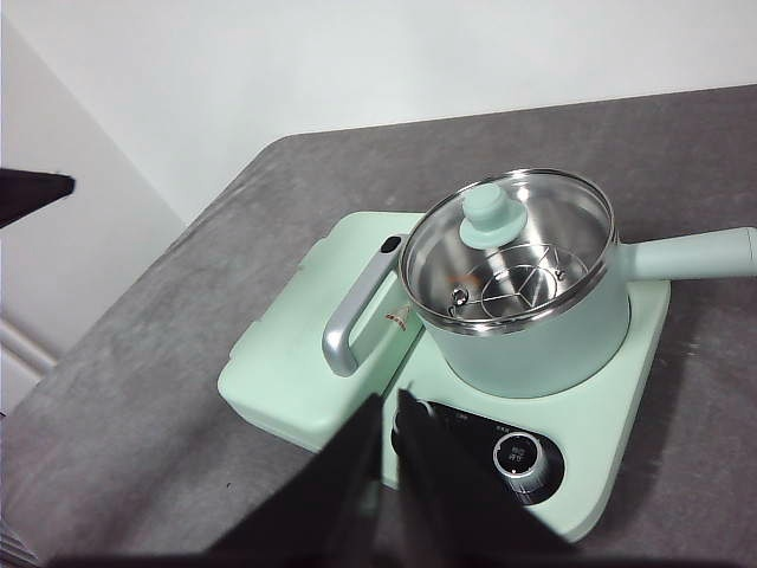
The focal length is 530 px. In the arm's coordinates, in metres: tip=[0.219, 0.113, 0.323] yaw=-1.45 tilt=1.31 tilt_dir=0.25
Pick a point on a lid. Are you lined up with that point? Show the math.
Lid: at (510, 249)
Going straight down, the gripper lands: below the picture
Gap right in the picture ≈ 0.029 m
Gap up in the picture ≈ 0.224 m
Picture right, in the arm's axes = (cos(yaw), sin(yaw)) = (cos(-1.45), sin(-1.45)) = (0.121, -0.993)
Picture up, in the arm's axes = (-sin(yaw), cos(yaw)) = (0.993, 0.121)
Move = gap right × picture right + gap up × picture up = 0.029 × (0.121, -0.993) + 0.224 × (0.993, 0.121) = (0.226, -0.002) m
Goal = tip + move = (0.219, 0.113) + (0.226, -0.002) = (0.445, 0.111) m
Distance to move = √(0.226² + (-0.002)²) = 0.226 m
Lined up (within 0.02 m)? 0.226 ≥ 0.02, so no
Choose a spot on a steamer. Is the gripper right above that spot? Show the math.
Steamer: at (532, 343)
Going straight down, the gripper lands: below the picture
Gap right in the picture ≈ 0.022 m
Gap up in the picture ≈ 0.172 m
Picture right, in the arm's axes = (cos(yaw), sin(yaw)) = (cos(-1.45), sin(-1.45)) = (0.121, -0.993)
Picture up, in the arm's axes = (-sin(yaw), cos(yaw)) = (0.993, 0.121)
Move = gap right × picture right + gap up × picture up = 0.022 × (0.121, -0.993) + 0.172 × (0.993, 0.121) = (0.173, -0.001) m
Goal = tip + move = (0.219, 0.113) + (0.173, -0.001) = (0.392, 0.112) m
Distance to move = √(0.173² + (-0.001)²) = 0.173 m
Lined up (within 0.02 m)? 0.173 ≥ 0.02, so no
